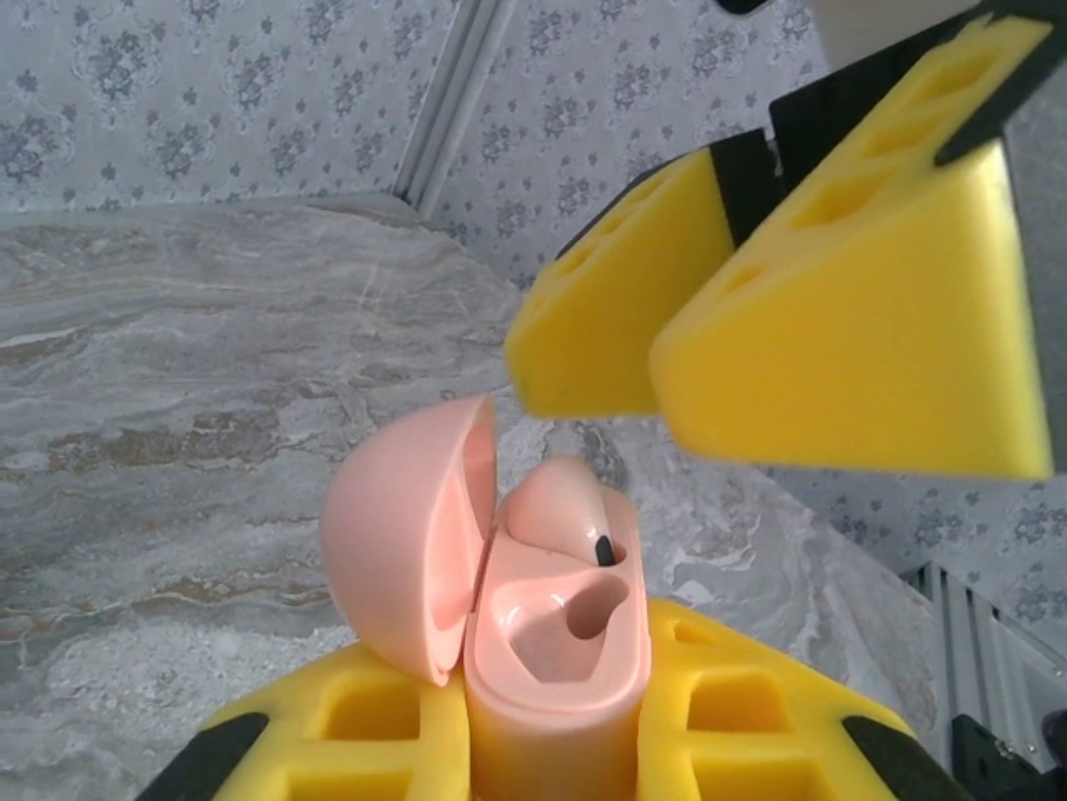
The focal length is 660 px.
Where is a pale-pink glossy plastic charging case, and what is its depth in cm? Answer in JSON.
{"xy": [435, 588], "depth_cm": 6.3}
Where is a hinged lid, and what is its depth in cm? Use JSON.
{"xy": [409, 504], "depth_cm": 6.5}
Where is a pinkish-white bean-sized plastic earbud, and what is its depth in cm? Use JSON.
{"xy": [554, 513], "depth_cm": 8.6}
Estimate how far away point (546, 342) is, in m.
0.119
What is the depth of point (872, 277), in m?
0.065
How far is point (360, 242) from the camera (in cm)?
63.9
